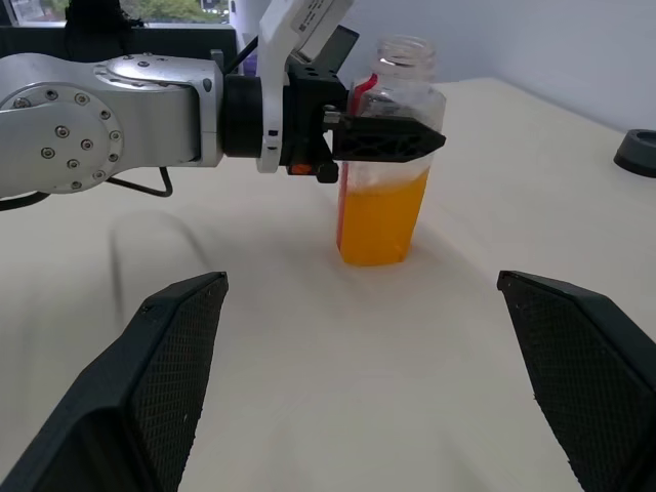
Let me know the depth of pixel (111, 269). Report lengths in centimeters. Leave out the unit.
29.6

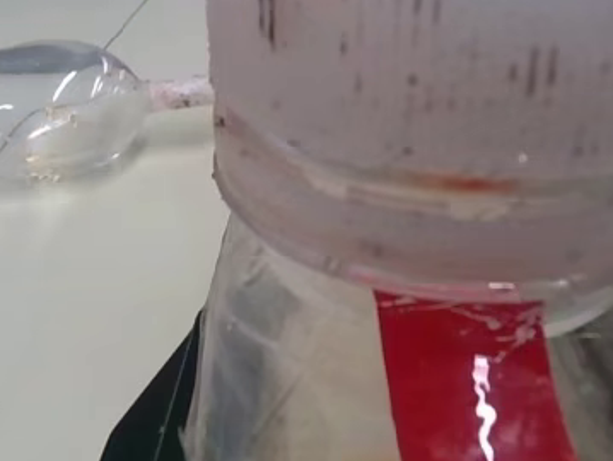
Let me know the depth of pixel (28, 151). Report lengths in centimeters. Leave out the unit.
37.3

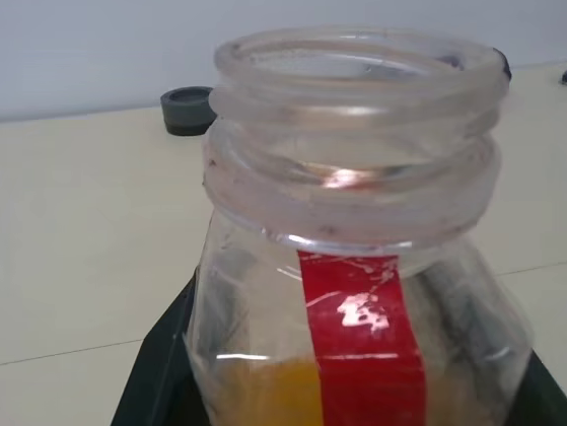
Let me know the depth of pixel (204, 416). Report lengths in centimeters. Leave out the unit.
6.5

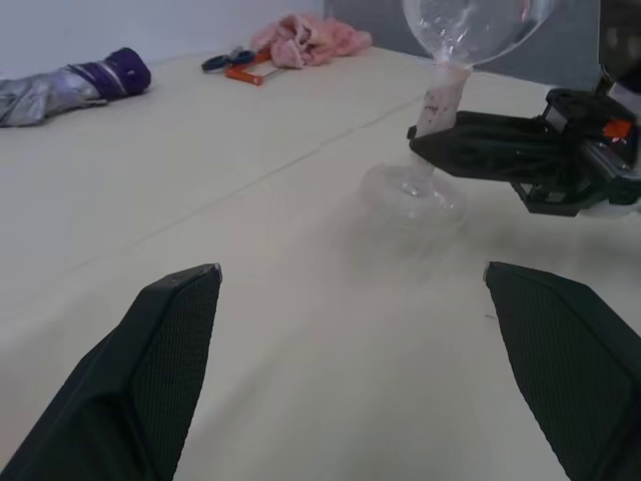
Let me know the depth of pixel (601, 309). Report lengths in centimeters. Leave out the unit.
7.0

